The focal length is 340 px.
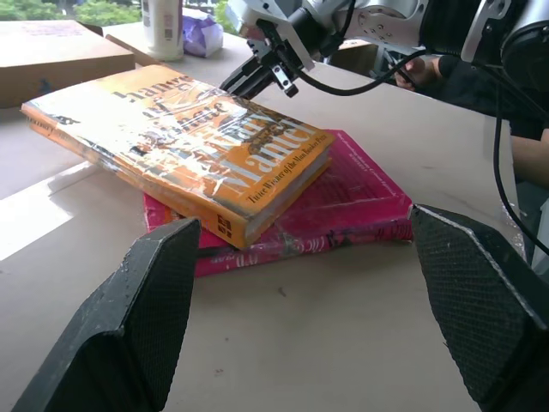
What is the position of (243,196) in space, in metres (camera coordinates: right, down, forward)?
(-0.019, -0.006, 0.208)

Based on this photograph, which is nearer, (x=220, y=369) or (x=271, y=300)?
(x=220, y=369)

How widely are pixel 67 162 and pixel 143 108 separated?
0.302 ft

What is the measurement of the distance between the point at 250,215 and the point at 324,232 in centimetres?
7.2

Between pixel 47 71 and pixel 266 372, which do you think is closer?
pixel 266 372

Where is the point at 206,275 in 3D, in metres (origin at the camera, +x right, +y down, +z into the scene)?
(-0.045, 0.045, 0.223)

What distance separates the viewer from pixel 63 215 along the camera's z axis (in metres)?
0.249

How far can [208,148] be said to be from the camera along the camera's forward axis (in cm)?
24.6

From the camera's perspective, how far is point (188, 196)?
0.674 feet

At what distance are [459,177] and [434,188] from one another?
0.165ft

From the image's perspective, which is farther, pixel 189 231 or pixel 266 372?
pixel 266 372

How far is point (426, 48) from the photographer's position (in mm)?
294

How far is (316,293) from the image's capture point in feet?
0.730

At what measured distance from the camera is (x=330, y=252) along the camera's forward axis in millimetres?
257

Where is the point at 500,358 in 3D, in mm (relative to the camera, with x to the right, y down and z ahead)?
(42, 28, 62)

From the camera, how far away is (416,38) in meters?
0.287

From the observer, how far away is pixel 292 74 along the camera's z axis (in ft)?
1.021

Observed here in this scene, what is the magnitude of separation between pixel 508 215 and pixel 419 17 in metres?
0.206

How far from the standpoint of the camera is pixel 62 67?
371 millimetres

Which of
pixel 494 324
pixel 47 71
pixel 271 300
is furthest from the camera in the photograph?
pixel 47 71

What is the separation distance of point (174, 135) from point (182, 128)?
0.040 ft

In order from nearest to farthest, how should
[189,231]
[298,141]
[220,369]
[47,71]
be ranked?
[189,231] → [220,369] → [298,141] → [47,71]

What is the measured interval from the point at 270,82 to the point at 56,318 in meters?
0.278
